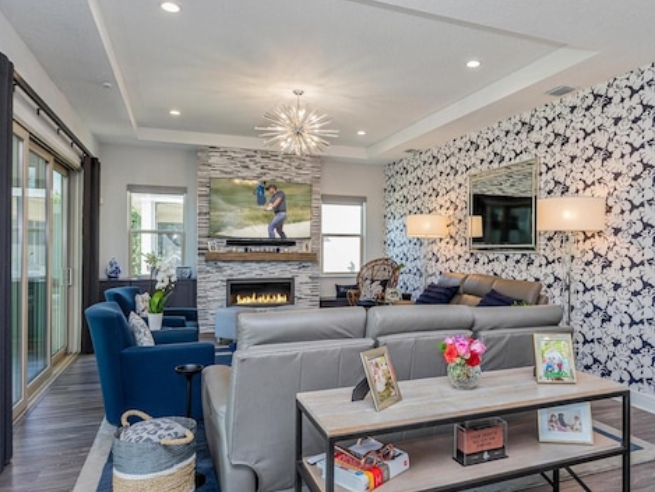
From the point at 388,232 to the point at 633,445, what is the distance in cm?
593

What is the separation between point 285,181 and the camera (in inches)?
310

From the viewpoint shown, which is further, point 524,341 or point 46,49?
point 46,49

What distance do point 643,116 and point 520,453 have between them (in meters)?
3.25

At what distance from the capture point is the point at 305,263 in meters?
7.93

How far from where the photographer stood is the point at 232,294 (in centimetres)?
757

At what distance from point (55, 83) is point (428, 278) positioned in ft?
17.3

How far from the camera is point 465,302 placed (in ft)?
18.3

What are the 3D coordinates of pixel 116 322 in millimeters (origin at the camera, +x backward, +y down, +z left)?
(-3329, 521, 1424)

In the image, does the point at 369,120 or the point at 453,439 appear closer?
the point at 453,439

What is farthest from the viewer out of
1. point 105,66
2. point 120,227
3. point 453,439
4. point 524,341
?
point 120,227

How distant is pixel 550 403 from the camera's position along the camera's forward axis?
187cm

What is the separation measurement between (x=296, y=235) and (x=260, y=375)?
581 cm

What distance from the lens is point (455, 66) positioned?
4.46 metres

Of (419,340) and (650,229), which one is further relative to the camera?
(650,229)

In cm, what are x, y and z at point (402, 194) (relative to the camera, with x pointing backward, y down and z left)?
(-814, -88, -132)

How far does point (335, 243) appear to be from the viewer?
28.1ft

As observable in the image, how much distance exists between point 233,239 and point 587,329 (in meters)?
5.22

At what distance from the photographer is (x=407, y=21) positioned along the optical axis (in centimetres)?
358

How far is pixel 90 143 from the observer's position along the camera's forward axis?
21.4 ft

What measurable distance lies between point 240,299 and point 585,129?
5373 millimetres

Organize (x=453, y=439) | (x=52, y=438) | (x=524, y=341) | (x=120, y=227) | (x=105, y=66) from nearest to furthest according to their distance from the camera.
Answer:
(x=453, y=439), (x=524, y=341), (x=52, y=438), (x=105, y=66), (x=120, y=227)

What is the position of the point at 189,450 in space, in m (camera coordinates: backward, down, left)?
(-2.24, 0.96, 0.64)
